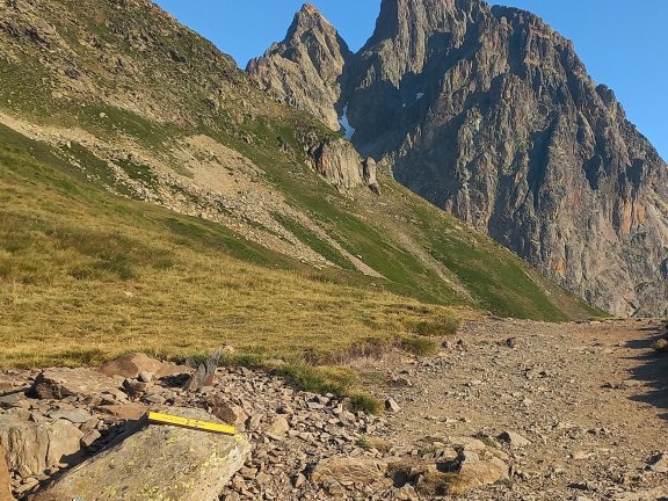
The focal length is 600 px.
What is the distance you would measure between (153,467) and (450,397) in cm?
1222

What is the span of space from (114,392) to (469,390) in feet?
40.4

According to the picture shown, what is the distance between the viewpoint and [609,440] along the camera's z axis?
16727 mm

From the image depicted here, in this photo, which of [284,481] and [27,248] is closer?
[284,481]

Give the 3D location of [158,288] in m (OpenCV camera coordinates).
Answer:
(-10.02, 2.26, 36.78)

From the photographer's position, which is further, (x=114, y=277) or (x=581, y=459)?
(x=114, y=277)

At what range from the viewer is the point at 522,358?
1120 inches

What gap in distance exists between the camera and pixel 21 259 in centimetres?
3609

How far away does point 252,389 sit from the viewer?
58.3 feet

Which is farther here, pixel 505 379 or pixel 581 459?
pixel 505 379

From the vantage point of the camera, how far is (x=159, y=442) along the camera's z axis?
11.2 metres

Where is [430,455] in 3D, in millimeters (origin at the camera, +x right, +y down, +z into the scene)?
(2376, 4905, 13965)

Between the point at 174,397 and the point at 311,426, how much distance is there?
3.43 metres

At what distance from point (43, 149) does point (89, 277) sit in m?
42.3

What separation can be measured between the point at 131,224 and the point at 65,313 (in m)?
25.5

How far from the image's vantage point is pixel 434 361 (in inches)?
1042

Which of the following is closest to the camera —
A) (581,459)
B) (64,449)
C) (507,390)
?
(64,449)

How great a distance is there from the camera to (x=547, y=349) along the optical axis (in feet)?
103

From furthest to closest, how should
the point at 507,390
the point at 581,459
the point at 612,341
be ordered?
the point at 612,341, the point at 507,390, the point at 581,459

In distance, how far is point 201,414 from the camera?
12.7 meters

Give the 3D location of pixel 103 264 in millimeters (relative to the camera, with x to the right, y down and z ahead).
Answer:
(-13769, 942, 38887)

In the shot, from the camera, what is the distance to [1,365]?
17804mm

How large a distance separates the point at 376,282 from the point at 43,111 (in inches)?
1956
